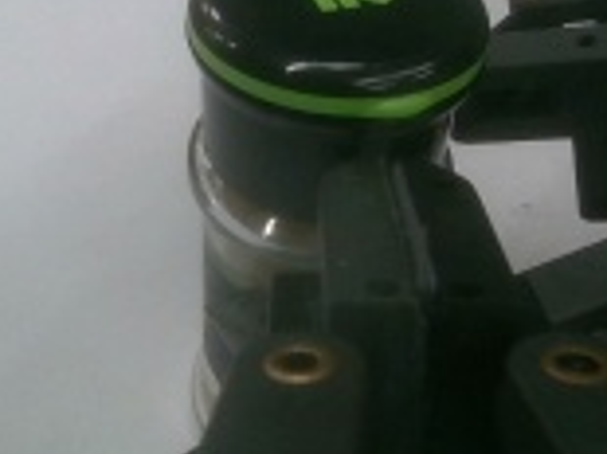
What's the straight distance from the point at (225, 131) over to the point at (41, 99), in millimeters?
Somewhere around 177 mm.
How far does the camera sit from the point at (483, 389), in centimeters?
8.1 cm or so.
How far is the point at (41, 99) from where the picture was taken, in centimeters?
25.6 cm, roughly.
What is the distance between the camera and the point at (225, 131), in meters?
I'd estimate 0.096 m.
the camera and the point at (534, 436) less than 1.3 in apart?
no
